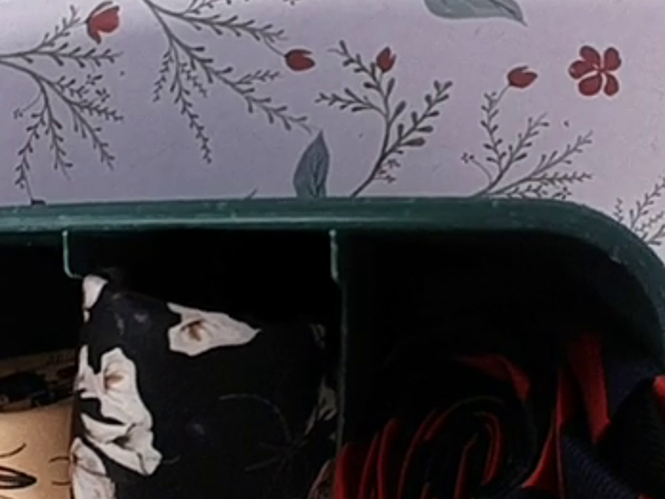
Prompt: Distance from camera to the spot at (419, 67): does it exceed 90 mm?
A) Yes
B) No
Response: A

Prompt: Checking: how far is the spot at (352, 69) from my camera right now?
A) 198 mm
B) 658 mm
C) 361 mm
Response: A

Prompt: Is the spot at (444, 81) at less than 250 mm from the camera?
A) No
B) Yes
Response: B

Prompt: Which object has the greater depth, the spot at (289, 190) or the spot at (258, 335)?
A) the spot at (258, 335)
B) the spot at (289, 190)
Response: B

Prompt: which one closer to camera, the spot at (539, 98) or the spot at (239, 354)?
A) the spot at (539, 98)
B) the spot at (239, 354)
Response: B

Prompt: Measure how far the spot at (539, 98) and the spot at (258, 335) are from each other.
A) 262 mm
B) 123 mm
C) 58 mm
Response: B

